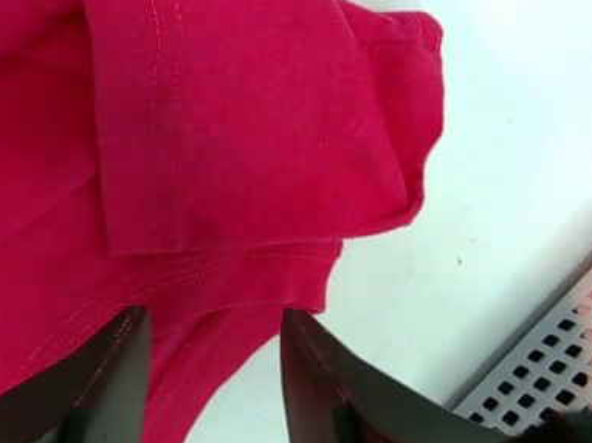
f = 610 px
<question>Determine whether pixel (x=254, y=425) or pixel (x=141, y=62) is closer to the camera.</question>
<answer>pixel (x=141, y=62)</answer>
<question>How far apart, point to point, are pixel (x=479, y=73) and pixel (x=44, y=417)?</question>
<answer>22.0 cm</answer>
<question>Please report how much more distance separates the camera from pixel (x=479, y=73) than from pixel (x=44, y=417).</question>
<answer>17.5 cm</answer>
<question>Which of pixel (x=109, y=262) and pixel (x=93, y=101) is at the greater distance from the camera?</question>
<answer>pixel (x=109, y=262)</answer>
<question>Depth estimate for pixel (x=364, y=192), please.</question>
<answer>19.7 cm</answer>
<question>Please estimate how far pixel (x=364, y=192) lies from pixel (x=93, y=101).</question>
<answer>8.7 cm</answer>
